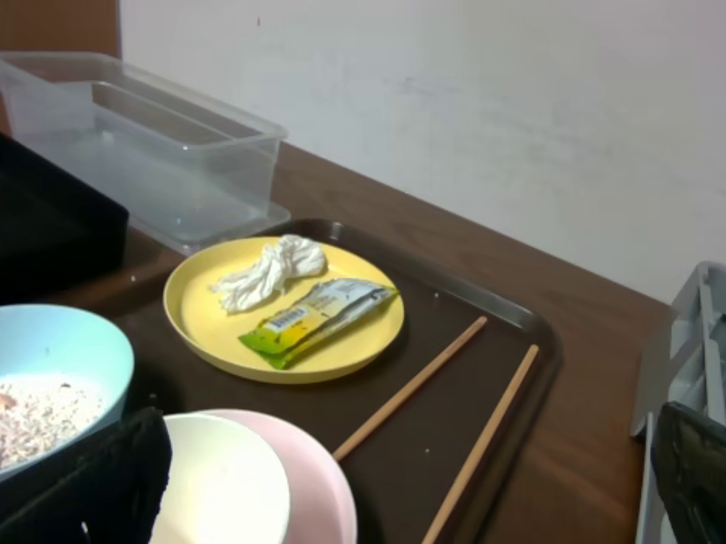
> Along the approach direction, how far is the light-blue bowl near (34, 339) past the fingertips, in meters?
~0.168 meters
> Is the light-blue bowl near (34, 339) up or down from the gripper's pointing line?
Down
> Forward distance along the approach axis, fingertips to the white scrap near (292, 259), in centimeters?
~32.8 centimeters
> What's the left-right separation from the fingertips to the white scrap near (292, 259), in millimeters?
Left 98 millimeters
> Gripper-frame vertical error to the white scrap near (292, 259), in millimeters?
Down 101 millimeters
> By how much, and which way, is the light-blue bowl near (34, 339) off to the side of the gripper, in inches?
Left 8.5 inches
